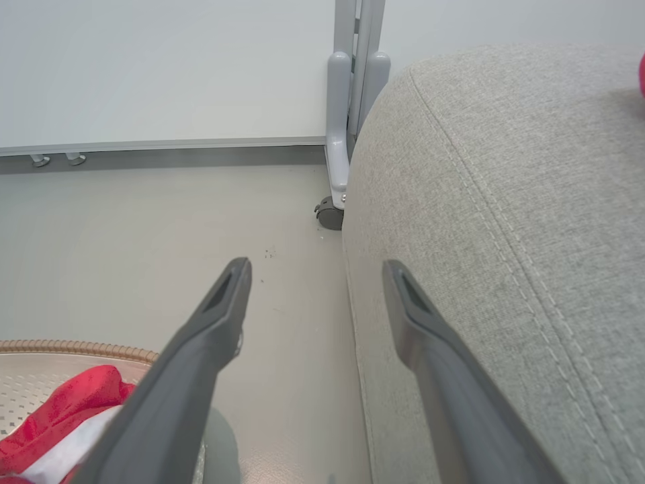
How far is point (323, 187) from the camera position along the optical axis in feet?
2.223

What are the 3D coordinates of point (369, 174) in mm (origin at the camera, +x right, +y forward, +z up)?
(41, 290, 59)

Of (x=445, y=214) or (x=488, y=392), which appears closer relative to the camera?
(x=488, y=392)

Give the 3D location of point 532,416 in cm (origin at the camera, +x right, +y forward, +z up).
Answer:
(7.7, 12.2, -6.4)

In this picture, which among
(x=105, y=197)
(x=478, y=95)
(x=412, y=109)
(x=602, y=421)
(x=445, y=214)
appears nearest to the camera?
(x=602, y=421)

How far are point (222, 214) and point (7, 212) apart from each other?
17.58 inches

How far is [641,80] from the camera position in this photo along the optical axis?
17.2cm

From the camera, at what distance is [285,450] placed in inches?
14.66

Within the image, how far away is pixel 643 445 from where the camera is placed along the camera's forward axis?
0.328 feet

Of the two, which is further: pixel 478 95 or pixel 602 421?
pixel 478 95

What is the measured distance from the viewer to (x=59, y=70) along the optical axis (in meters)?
0.533

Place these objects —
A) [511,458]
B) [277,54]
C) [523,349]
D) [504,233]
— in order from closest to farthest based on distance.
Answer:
[511,458] < [523,349] < [504,233] < [277,54]

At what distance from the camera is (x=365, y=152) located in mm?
314

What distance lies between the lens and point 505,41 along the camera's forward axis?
1.860 ft

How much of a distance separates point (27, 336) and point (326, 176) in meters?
0.582

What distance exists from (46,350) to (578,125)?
1.474 feet

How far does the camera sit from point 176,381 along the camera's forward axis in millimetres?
66

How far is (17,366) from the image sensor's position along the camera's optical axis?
30.0 centimetres

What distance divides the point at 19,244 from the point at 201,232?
0.340 m

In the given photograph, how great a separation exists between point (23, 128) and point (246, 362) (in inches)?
25.53

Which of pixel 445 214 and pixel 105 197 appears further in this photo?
pixel 105 197

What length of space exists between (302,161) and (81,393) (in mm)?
591

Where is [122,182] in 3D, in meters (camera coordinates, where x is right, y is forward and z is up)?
(-0.432, 0.678, 0.128)
